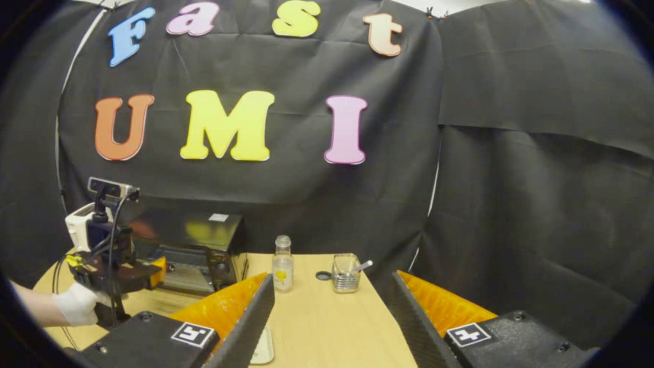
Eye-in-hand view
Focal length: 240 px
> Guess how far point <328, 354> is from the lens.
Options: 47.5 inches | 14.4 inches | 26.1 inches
14.4 inches
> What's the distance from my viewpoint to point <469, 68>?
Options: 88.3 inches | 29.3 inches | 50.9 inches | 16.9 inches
29.3 inches
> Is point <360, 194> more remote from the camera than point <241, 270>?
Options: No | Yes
Yes
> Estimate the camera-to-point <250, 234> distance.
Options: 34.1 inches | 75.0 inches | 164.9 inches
34.1 inches
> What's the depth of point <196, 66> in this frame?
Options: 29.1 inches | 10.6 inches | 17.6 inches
29.1 inches
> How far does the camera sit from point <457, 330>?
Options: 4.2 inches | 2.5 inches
2.5 inches
